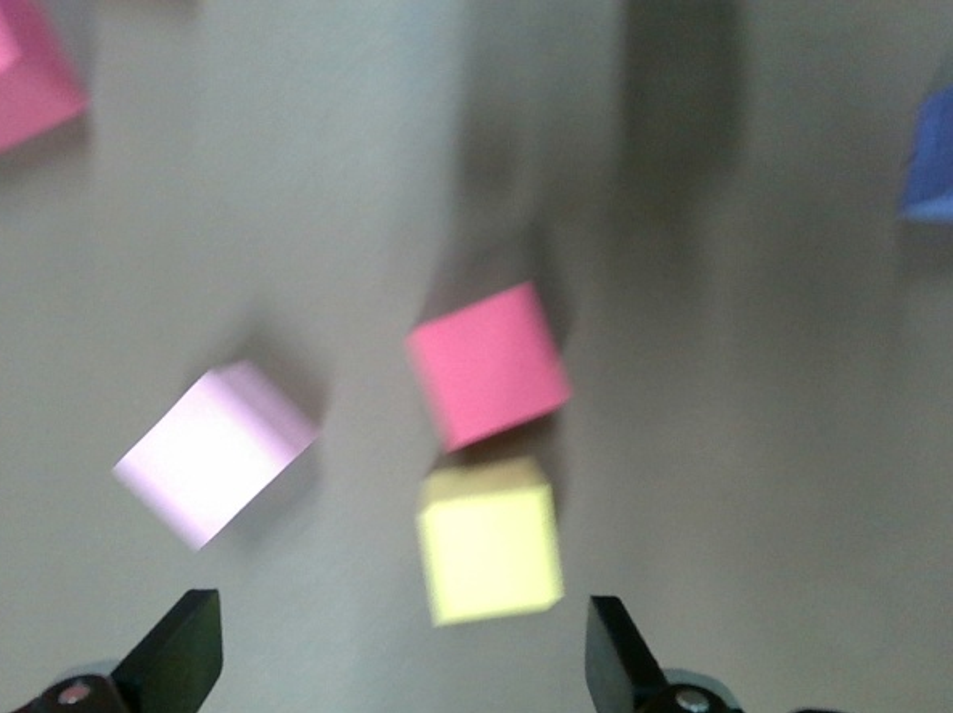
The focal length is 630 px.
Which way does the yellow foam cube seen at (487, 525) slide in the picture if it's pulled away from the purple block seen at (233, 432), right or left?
Right.

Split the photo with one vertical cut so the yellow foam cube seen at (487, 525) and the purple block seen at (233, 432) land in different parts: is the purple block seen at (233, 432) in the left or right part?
Left.

